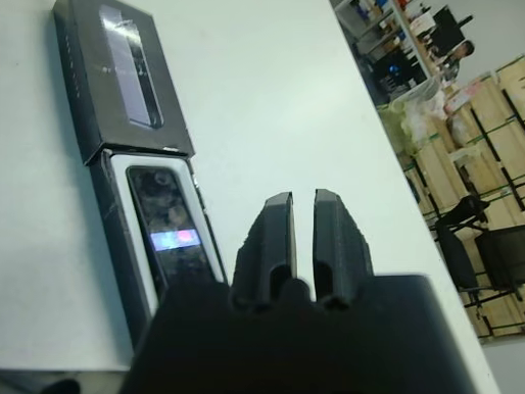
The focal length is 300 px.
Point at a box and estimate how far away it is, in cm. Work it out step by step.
Location: (120, 86)
Edges: (65, 82), (165, 59)
Apparent span = sqrt((165 - 65)^2 + (82 - 59)^2) = 103 px
True span: about 5.9 cm
Depth = focal length * true span / apparent span = 300 * 5.9 / 103 = 17.2 cm
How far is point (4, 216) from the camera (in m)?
0.12
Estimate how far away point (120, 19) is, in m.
0.18
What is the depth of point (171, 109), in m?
0.18
